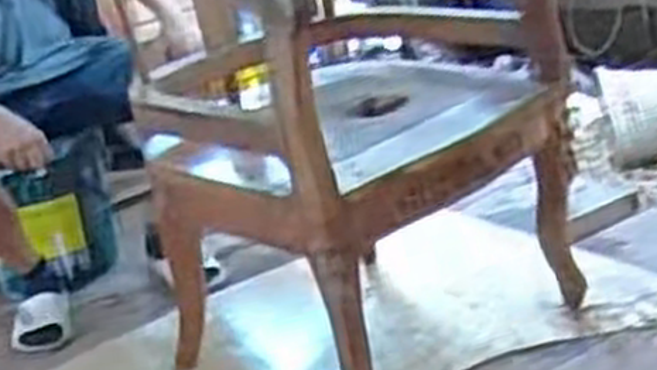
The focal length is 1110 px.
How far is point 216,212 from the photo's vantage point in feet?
5.704

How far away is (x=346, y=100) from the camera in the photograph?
1.855 m

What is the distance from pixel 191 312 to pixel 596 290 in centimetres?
70.4

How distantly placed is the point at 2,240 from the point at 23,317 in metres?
0.176

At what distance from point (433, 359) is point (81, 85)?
3.347 feet

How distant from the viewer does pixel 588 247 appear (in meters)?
2.071

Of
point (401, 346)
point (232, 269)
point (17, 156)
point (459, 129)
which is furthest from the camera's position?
point (232, 269)

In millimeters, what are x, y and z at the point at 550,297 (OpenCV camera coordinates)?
(381, 193, 1898)

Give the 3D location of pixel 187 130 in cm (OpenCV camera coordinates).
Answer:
(-21.3, -8.2, 169.7)

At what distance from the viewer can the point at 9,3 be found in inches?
90.36

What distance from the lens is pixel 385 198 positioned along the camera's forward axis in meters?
1.492

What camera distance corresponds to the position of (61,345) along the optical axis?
2167mm

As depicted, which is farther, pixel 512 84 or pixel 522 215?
pixel 522 215

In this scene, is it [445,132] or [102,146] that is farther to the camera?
[102,146]

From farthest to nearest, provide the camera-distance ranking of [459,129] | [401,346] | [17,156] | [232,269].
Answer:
[232,269], [17,156], [401,346], [459,129]

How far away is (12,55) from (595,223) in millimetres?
1231

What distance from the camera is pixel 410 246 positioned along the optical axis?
85.62 inches

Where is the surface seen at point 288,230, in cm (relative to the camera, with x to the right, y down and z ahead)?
(-5.7, 6.7, 164.2)

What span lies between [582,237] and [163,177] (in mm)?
849

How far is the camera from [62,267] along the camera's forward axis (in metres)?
2.349

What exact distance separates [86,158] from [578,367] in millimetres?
1171

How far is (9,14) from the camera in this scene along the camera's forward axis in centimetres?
229.9

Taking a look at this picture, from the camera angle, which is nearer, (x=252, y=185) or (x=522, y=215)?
(x=252, y=185)
